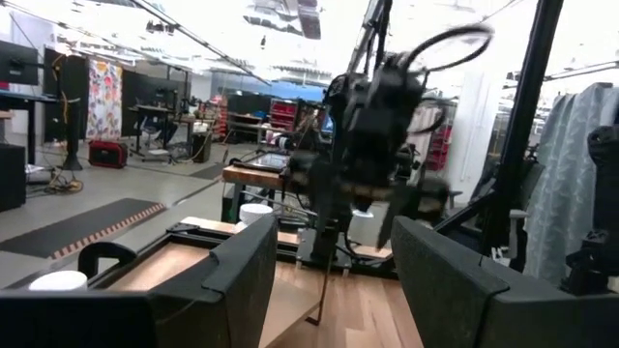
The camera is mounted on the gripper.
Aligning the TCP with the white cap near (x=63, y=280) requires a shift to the left.
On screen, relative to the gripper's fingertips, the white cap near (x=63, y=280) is lower.
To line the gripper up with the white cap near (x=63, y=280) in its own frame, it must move 15 centimeters down.
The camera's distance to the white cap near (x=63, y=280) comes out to 31 centimeters.
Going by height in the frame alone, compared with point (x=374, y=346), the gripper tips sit higher.
